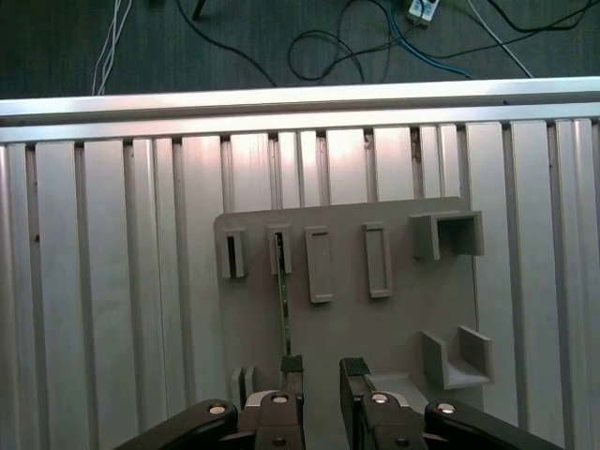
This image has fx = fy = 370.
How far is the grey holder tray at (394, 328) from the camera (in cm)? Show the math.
True size ≈ 20.5 cm
Opposite edges: (225, 335), (476, 316)
Size in pixels = √((476 - 225)² + (335 - 316)²) = 252 px
Depth = focal length × true size / size in pixels = 370 × 20.5 / 252 = 30.1 cm
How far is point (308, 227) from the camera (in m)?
0.293
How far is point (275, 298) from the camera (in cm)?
29.9
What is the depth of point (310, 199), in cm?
30.7
